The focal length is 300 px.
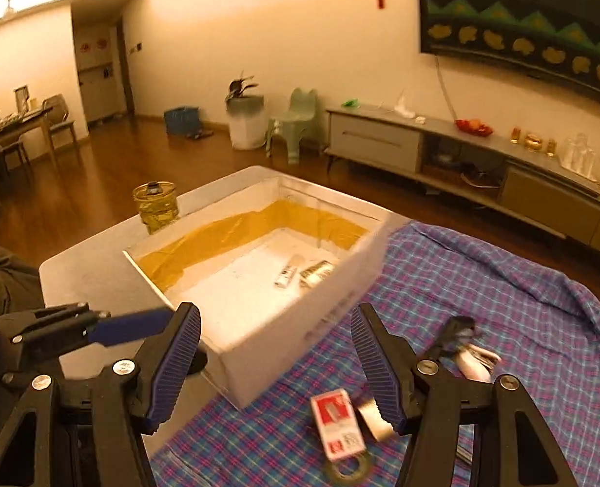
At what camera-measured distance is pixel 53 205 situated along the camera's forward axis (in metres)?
1.852

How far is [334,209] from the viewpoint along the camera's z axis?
19.23 inches

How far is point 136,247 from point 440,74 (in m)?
1.820

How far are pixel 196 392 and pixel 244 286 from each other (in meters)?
0.196

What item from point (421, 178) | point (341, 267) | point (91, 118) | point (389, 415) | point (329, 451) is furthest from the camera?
point (91, 118)

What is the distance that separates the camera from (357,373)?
342mm

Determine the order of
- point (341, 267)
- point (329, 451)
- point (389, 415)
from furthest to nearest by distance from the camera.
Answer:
point (341, 267) → point (329, 451) → point (389, 415)

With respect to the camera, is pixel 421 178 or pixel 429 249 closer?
pixel 429 249

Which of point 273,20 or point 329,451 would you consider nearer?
point 329,451

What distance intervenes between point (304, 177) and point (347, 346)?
1712 mm

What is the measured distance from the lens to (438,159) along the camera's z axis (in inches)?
60.42

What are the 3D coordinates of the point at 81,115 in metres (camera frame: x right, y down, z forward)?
(-3.140, -1.847, 3.193)

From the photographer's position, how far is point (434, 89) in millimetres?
1521

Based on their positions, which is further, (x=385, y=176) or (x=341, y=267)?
(x=385, y=176)

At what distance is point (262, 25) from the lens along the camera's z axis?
6.758ft

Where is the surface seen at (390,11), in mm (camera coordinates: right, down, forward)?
(604, -1428, 1397)

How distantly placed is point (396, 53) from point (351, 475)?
2.013 m

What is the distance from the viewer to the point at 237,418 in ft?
0.960

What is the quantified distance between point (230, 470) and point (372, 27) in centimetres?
215.3

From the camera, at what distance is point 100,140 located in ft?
11.118

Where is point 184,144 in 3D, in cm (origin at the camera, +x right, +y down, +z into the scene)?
(-116.3, -100.0, 276.9)

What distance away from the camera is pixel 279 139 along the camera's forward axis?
8.123ft

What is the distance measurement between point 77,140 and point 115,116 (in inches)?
55.81
